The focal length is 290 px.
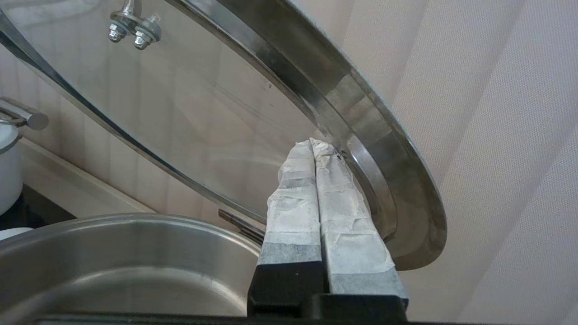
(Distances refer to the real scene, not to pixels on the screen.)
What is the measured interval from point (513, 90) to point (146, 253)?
42.4cm

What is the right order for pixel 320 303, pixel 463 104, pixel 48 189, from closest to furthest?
pixel 320 303
pixel 463 104
pixel 48 189

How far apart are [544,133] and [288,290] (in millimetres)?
319

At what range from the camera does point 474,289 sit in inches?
13.07

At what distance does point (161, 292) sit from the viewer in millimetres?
341

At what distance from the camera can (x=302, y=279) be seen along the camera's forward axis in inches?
2.78

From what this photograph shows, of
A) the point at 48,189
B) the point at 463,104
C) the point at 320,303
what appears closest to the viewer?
the point at 320,303

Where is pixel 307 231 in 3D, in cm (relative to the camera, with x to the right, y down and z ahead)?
(0.5, 1.9, 8.3)

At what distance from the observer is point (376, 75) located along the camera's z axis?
31.8cm

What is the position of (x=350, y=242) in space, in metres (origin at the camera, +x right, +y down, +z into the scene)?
(0.016, 0.021, 0.079)

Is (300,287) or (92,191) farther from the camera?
(92,191)

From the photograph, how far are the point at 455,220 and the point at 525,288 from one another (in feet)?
0.338

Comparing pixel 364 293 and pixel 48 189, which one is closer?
pixel 364 293

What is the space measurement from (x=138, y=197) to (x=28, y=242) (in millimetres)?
265

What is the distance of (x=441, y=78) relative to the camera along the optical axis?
294 millimetres

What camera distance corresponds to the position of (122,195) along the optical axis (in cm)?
54.6

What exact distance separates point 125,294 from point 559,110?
475mm

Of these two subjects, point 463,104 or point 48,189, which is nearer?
point 463,104

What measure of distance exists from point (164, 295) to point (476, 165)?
1.235ft

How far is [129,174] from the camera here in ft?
1.739

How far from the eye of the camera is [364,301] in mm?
63

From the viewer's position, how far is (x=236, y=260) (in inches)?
13.89

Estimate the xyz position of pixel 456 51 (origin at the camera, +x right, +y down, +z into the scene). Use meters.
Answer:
(0.162, -0.110, 0.283)
